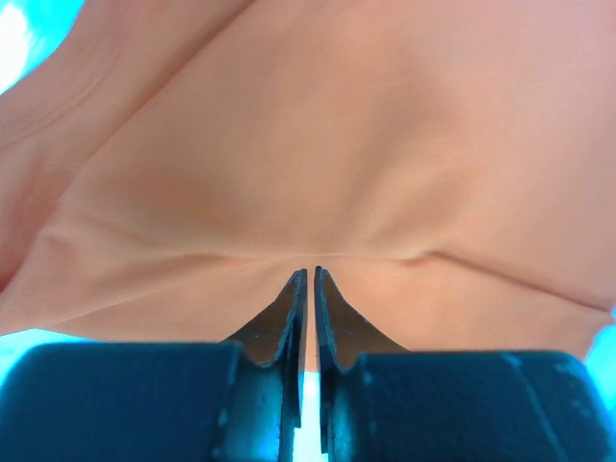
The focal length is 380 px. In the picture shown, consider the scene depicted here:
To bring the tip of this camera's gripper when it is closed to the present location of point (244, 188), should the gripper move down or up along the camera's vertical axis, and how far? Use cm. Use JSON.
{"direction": "up", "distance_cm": 3.9}

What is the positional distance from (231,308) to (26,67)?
13.1 cm

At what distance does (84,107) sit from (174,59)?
3.7 centimetres

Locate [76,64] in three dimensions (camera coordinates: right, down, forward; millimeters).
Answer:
(-81, -57, 128)

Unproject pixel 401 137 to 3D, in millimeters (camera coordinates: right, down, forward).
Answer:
(48, -51, 204)

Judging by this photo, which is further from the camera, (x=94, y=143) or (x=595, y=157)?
(x=595, y=157)

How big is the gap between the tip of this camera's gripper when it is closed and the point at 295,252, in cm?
5.4

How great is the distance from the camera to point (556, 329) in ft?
1.31

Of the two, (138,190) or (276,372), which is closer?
(276,372)

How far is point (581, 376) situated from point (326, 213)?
0.17 m

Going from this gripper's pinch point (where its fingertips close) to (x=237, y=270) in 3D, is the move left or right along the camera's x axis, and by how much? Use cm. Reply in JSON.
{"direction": "left", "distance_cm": 3.7}

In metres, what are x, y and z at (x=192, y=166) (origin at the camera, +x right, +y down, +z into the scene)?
(-0.051, -0.028, 0.159)

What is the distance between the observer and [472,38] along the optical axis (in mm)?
199

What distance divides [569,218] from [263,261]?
0.28 meters

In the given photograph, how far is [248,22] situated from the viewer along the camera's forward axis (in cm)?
14.7

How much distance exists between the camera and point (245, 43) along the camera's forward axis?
15.0cm

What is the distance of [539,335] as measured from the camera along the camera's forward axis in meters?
0.39

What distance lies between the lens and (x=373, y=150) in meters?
0.20

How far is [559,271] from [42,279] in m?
0.39

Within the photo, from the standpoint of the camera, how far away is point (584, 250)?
0.36 meters

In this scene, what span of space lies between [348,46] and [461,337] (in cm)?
25.0

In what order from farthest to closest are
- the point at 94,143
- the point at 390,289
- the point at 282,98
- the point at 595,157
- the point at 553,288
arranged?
the point at 553,288, the point at 595,157, the point at 390,289, the point at 282,98, the point at 94,143

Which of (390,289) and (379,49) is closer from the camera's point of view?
(379,49)

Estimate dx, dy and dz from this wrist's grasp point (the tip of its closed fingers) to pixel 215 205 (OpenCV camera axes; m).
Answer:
(-0.043, -0.031, 0.022)

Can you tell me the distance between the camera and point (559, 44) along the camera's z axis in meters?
0.23

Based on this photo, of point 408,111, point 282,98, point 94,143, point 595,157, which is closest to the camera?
point 94,143

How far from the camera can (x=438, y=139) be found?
0.22 meters
